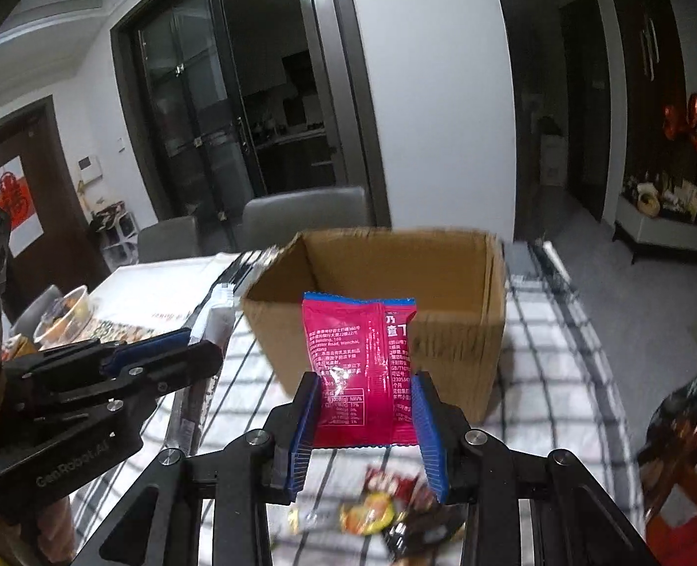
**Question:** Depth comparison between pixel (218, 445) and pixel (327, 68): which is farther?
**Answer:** pixel (327, 68)

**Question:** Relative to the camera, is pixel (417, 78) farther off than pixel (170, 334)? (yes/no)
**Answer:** Yes

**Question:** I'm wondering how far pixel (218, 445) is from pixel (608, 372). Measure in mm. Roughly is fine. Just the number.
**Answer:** 495

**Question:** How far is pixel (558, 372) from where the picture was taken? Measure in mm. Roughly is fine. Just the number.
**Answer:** 294

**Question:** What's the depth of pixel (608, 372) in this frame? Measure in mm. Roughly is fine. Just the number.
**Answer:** 263

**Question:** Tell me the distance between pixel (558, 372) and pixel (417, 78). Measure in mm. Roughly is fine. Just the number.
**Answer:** 1186

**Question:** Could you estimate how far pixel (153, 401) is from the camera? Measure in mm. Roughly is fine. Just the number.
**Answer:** 98

